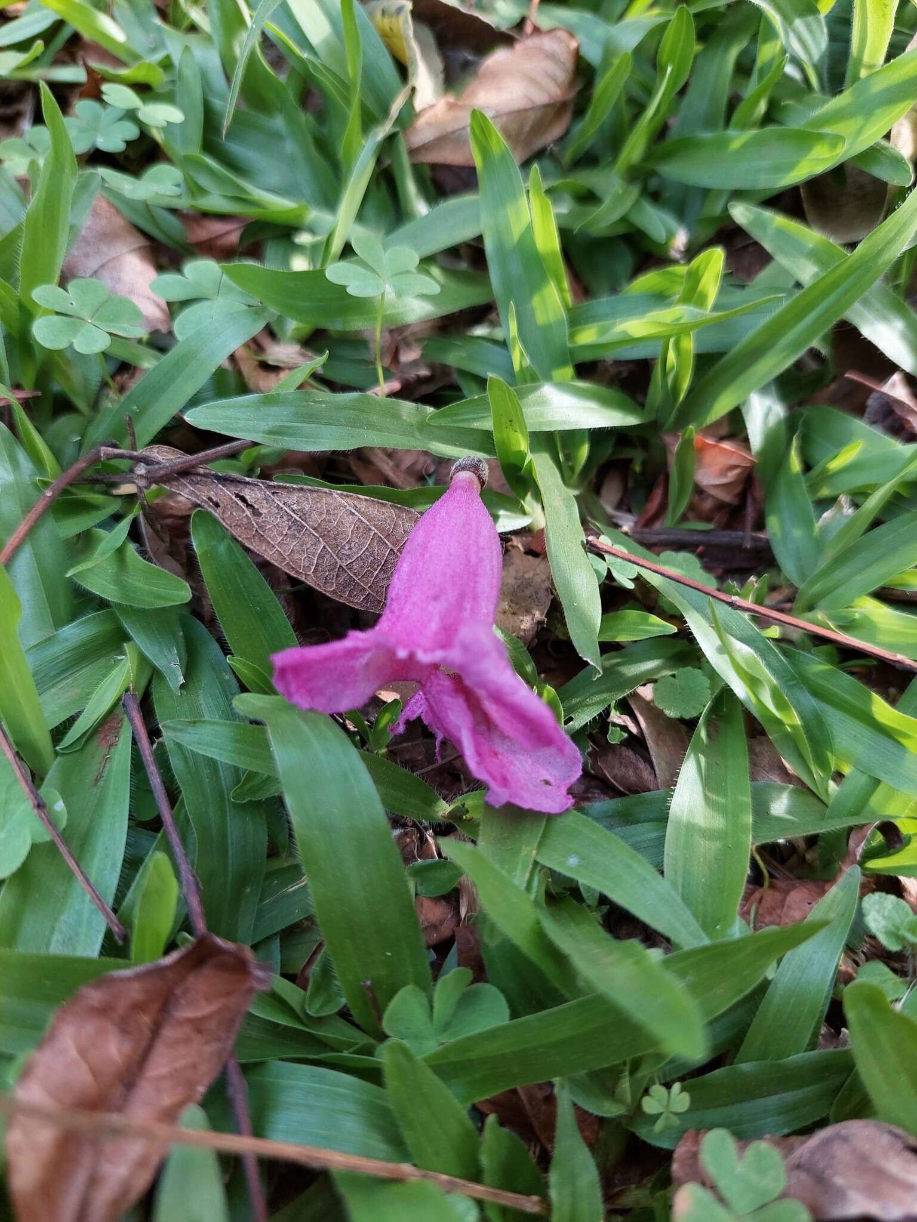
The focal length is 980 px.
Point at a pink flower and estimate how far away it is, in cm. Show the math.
Location: (446, 657)
Edges: (395, 567), (535, 809)
Span in the image = sqrt((535 - 395)^2 + (809 - 567)^2) = 280 px
True span: about 4.0 cm
Depth = focal length * true span / span in the image = 980 * 4.0 / 280 = 14.0 cm
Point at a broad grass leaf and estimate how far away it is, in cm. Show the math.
Location: (346, 859)
Edges: (277, 698), (378, 1028)
Span in the image = sqrt((378 - 277)^2 + (1028 - 698)^2) = 345 px
True span: about 4.8 cm
Depth = focal length * true span / span in the image = 980 * 4.8 / 345 = 13.6 cm
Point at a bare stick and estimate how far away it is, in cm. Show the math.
Location: (165, 817)
Edges: (126, 692), (199, 936)
Span in the image = sqrt((199 - 126)^2 + (936 - 692)^2) = 255 px
True span: about 3.7 cm
Depth = focal length * true span / span in the image = 980 * 3.7 / 255 = 14.2 cm
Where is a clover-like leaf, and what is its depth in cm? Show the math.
Location: (380, 270)
Edges: (325, 268), (438, 284)
Span in the image = sqrt((438 - 325)^2 + (284 - 268)^2) = 114 px
True span: about 2.1 cm
Depth = focal length * true span / span in the image = 980 * 2.1 / 114 = 18.1 cm
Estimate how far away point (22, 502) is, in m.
0.170
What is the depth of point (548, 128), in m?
0.213
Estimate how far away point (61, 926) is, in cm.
14.0
